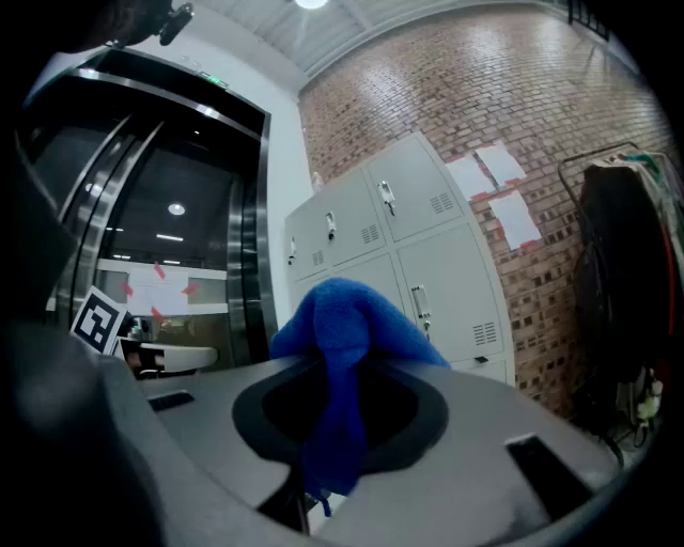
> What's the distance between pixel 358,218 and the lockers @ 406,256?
Straight line: 269 millimetres.
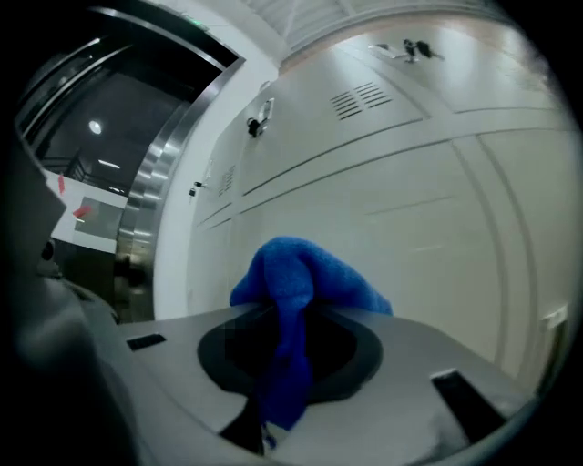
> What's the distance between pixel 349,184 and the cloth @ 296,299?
Straight line: 102 millimetres.
